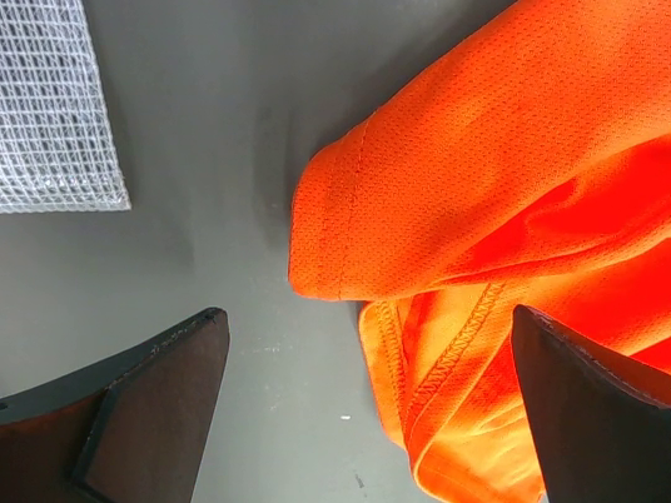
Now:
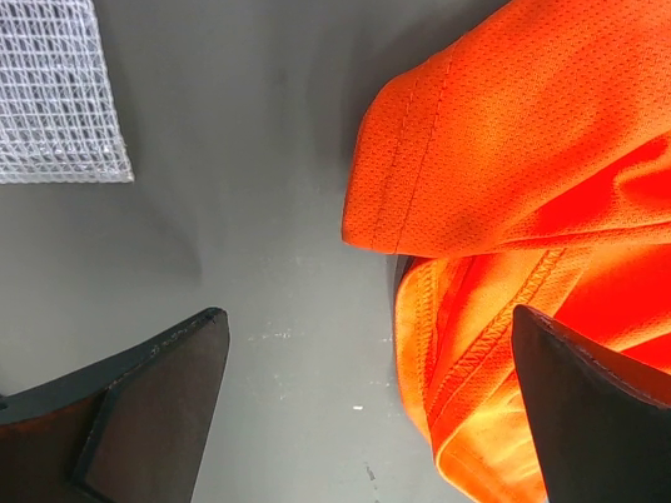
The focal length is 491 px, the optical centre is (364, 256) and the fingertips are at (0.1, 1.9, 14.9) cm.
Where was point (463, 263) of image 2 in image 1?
[416, 298]
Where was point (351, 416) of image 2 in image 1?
[339, 425]
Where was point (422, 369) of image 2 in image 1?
[396, 391]
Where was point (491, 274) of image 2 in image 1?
[440, 307]
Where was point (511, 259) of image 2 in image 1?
[453, 294]
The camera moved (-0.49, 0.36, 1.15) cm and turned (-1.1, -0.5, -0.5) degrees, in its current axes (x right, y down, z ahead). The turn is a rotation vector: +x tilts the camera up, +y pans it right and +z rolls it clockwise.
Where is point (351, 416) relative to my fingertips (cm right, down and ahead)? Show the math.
Same point in image 1: (339, 425)
Lens distortion: small
Without the rotation = (339, 425) rotated by (1.1, 0.5, 0.5) degrees = (342, 414)
Parallax in x = 342 - 351 = -9 px, too small to triangulate
Depth ~ 22.4 cm
Right of the camera = (x - centre x) * depth / focal length = (351 - 364) * 22.4 / 491 = -0.6 cm
Down from the camera = (y - centre y) * depth / focal length = (416 - 256) * 22.4 / 491 = 7.3 cm
From the fingertips = (right, down, depth) - fingertips = (-0.6, 7.3, 22.4) - (0.1, 1.9, 14.9) = (-0.7, 5.4, 7.5) cm
Between the fingers? no
